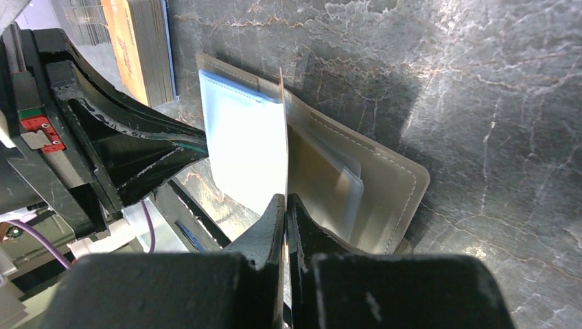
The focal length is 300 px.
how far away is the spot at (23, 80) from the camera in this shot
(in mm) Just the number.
120

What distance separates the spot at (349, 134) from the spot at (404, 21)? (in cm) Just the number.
5.1

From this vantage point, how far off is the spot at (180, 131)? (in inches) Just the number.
7.8

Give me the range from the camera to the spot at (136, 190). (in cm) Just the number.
20.1

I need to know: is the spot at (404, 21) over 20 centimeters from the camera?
No

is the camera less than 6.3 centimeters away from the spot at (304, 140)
No

